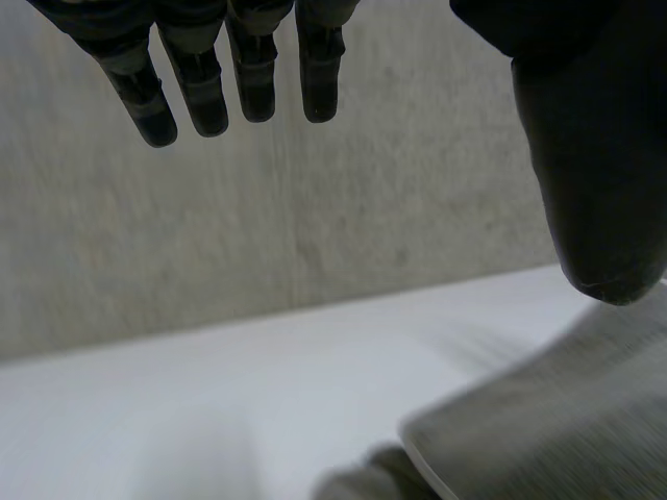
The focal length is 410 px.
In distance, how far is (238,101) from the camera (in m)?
0.64

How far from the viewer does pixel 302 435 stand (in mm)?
390

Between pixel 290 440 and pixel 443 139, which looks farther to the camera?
pixel 443 139

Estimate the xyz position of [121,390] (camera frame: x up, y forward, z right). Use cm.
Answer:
(-16.6, 49.4, -25.9)

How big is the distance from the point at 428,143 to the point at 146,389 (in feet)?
1.99

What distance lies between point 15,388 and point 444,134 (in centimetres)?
77.3

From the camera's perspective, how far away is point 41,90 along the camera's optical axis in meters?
0.56

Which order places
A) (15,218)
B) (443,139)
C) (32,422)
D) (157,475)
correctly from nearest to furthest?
1. (157,475)
2. (32,422)
3. (15,218)
4. (443,139)

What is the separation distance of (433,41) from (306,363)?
1.951ft

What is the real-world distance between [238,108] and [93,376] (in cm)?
43.8

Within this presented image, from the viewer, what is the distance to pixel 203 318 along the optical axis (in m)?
0.68

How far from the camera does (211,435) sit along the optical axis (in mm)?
396

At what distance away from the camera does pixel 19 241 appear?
0.58 meters

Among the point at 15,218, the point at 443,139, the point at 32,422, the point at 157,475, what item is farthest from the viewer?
the point at 443,139

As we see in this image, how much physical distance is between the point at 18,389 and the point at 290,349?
1.149 ft

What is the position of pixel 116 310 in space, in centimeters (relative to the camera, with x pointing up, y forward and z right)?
(-9.0, 64.0, -34.3)

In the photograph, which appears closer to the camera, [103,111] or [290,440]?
[290,440]

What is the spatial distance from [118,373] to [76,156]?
31.5 centimetres

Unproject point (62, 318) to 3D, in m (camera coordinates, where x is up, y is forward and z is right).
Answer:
(-0.099, 0.617, -0.415)

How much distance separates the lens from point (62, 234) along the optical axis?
598 mm

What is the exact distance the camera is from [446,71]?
2.436ft

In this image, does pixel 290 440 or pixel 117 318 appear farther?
pixel 117 318

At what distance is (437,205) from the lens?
0.79 m
